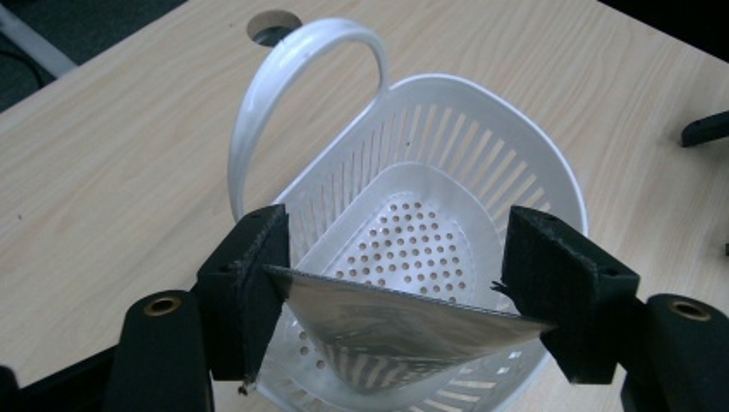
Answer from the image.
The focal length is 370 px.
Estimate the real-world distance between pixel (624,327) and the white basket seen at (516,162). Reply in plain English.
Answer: I'd say 5.2 in.
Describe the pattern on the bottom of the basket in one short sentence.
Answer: The bottom is covered with small round holes.
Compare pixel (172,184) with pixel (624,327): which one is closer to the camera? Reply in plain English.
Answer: That's pixel (624,327).
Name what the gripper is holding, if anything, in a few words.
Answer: A shiny, silvery packet or sheet
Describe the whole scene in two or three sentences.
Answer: Two black gripper jaws hold a shiny, silvery item over a white plastic basket with a looped handle. The basket sits on a light wood-grain table that has a round hole in it. Dark flooring is visible past the table's edge in the upper left.
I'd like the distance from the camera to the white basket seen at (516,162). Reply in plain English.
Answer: 7.4 in.
